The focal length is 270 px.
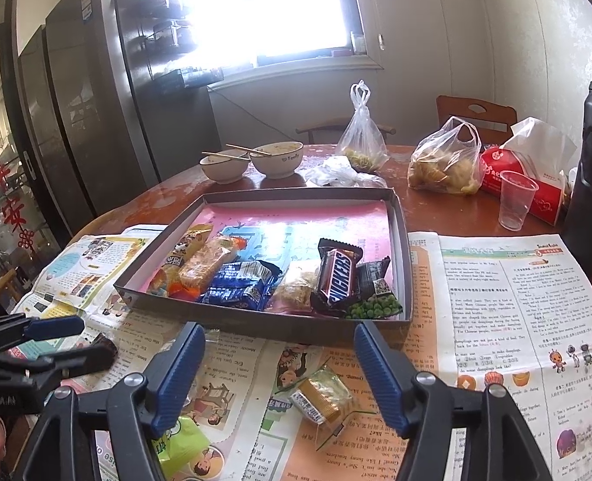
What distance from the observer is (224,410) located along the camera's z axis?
167 millimetres

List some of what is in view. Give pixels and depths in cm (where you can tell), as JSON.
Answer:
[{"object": "red tissue pack", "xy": [549, 196]}, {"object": "small gold-wrapped cake", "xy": [322, 395], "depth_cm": 15.0}, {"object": "clear plastic cup", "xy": [517, 200]}, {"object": "green-and-yellow packet", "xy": [181, 443], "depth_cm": 12.6}, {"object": "dark brown sweet", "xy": [105, 345]}, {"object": "shallow dark tray", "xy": [267, 322], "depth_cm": 20.2}]

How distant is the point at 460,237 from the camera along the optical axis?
301 millimetres

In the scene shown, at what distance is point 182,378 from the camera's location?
8.0 centimetres

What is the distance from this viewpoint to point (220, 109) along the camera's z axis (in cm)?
131.2

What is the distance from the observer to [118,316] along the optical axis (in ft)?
0.851

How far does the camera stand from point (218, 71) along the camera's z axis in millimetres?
1064

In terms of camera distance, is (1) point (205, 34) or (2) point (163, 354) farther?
(1) point (205, 34)

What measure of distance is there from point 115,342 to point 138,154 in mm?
850

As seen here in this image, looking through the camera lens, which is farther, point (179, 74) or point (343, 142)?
point (179, 74)

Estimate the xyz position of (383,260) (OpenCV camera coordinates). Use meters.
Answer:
(0.081, 0.018, 0.235)

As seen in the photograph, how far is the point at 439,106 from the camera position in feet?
3.028

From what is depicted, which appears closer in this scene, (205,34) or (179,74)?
(179,74)

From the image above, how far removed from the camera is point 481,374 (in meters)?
0.155

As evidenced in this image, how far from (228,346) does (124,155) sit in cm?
96.1

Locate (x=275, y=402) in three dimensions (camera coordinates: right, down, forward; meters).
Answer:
(-0.014, 0.120, 0.171)

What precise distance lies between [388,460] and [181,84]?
1.160 metres

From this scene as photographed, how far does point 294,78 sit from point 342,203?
44.01 inches
